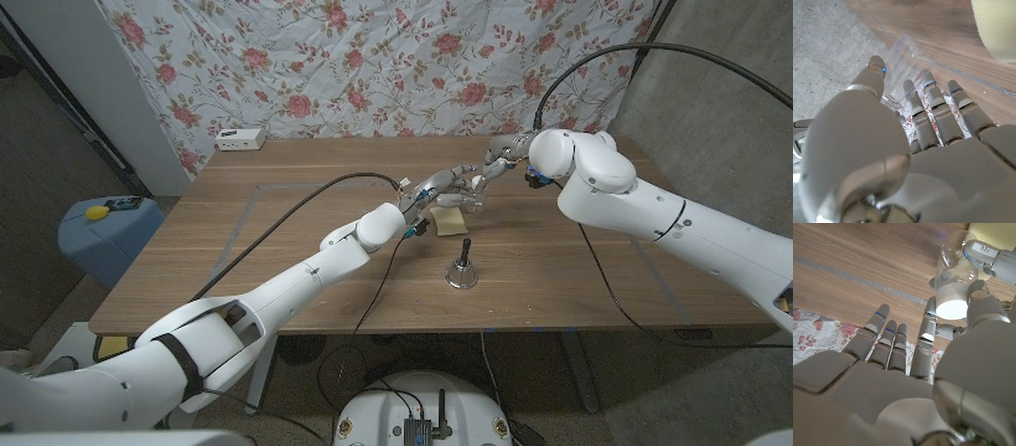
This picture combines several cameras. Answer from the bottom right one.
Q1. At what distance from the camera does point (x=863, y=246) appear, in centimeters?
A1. About 27.4 cm.

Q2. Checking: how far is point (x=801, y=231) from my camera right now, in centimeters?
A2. The camera is 27.4 cm from point (x=801, y=231).

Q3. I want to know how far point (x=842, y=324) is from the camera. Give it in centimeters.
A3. It's 57.5 cm away.

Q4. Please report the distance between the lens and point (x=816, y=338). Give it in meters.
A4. Maybe 0.534 m.

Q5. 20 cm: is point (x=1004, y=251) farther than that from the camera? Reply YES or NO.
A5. NO

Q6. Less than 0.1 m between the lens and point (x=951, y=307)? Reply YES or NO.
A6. NO

